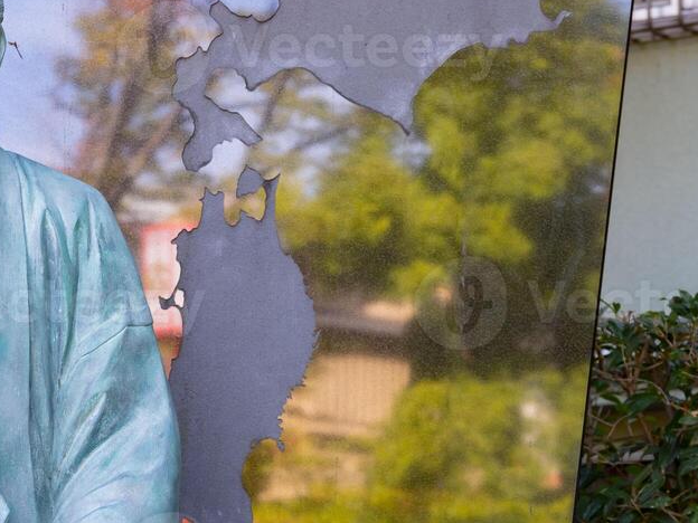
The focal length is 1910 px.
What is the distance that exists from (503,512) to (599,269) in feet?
2.25

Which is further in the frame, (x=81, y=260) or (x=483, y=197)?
(x=483, y=197)

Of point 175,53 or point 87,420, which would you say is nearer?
point 87,420

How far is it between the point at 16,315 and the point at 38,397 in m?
0.18

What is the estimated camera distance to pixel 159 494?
13.3ft

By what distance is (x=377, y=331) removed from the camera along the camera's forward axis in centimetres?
510

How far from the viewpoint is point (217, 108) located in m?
5.15

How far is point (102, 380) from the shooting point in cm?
414

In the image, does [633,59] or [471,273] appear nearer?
[471,273]

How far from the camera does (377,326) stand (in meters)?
5.10

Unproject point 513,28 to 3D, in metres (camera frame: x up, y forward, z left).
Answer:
(0.62, 5.15, -0.44)

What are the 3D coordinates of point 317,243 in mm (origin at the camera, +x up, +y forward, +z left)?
(49, 5123, 86)

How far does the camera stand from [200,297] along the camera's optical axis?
5.05 metres

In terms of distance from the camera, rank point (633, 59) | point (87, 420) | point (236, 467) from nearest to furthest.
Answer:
point (87, 420), point (236, 467), point (633, 59)

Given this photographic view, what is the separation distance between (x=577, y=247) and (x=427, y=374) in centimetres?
52

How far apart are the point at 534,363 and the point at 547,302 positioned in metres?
0.17

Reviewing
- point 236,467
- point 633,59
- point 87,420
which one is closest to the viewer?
point 87,420

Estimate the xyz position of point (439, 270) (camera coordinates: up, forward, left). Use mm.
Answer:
(-26, 5115, -240)

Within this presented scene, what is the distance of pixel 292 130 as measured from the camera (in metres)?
5.16

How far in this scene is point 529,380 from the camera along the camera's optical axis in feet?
16.6

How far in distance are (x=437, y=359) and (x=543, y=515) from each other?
50cm

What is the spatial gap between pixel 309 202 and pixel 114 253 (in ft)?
3.13

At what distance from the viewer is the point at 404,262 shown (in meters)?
5.12
